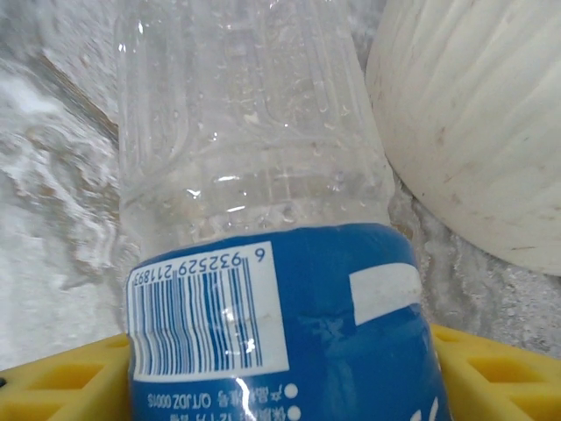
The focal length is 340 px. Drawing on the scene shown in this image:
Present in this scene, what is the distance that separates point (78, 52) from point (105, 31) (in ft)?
0.072

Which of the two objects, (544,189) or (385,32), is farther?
(385,32)

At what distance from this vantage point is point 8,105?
0.617ft

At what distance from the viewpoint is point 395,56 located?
0.162m

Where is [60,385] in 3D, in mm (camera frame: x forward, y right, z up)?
(70, -46, -36)

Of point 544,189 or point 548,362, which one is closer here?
point 548,362

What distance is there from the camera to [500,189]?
13.8 cm

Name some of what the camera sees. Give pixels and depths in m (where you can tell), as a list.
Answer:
- bin (473, 123): 0.128 m
- clear plastic bottle (255, 176)

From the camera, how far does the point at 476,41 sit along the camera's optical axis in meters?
0.112

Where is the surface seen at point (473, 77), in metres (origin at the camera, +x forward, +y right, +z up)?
(0.119, 0.067, 0.047)

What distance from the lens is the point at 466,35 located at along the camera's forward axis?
0.375 ft

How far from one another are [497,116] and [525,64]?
0.020m

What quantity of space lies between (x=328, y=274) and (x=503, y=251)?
0.156 m

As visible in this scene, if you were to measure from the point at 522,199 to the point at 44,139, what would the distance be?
232 mm

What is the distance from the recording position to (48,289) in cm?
15.8

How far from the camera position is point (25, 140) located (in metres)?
0.182

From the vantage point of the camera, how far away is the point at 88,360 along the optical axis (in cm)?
7.1

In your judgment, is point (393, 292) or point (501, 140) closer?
point (393, 292)
